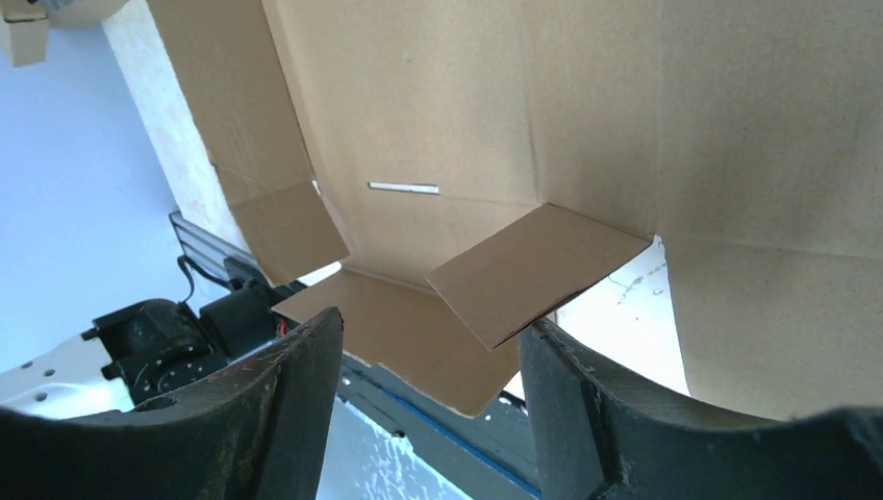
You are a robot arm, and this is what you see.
Prompt: Tell me how far the end effector's fingertips are from the box at 516,134. Tell me briefly.
Response: The box at 516,134 is located 0.081 m from the end effector's fingertips.

